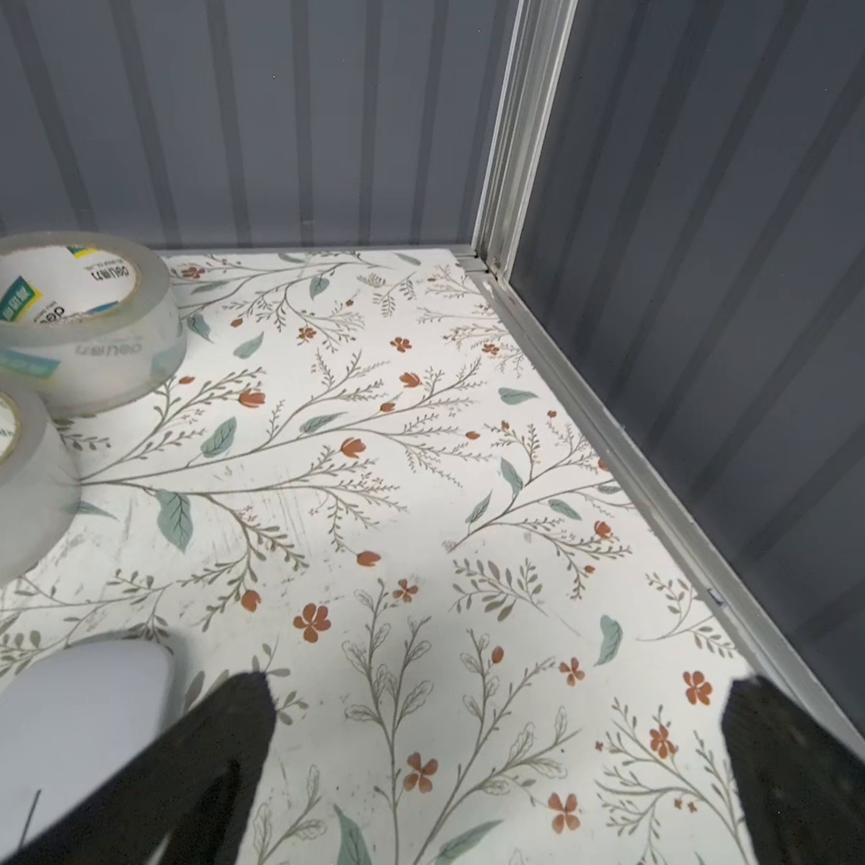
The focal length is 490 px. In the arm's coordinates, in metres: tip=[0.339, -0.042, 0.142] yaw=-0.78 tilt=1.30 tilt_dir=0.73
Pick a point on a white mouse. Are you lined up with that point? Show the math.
White mouse: at (80, 713)
Spot straight below the gripper: (426, 846)
Gap right in the image ≈ -0.136 m
Gap up in the image ≈ 0.030 m
Image right, in the arm's axes = (cos(yaw), sin(yaw)) = (cos(-0.78), sin(-0.78)) = (0.711, -0.703)
Image up, in the arm's axes = (-sin(yaw), cos(yaw)) = (0.703, 0.711)
Move = gap right × image right + gap up × image up = -0.136 × (0.711, -0.703) + 0.030 × (0.703, 0.711) = (-0.076, 0.117) m
New position = tip + move = (0.339, -0.042) + (-0.076, 0.117) = (0.263, 0.075) m
Distance to move = √((-0.076)² + 0.117²) = 0.140 m
Lined up (within 0.02 m)? 0.140 ≥ 0.02, so no
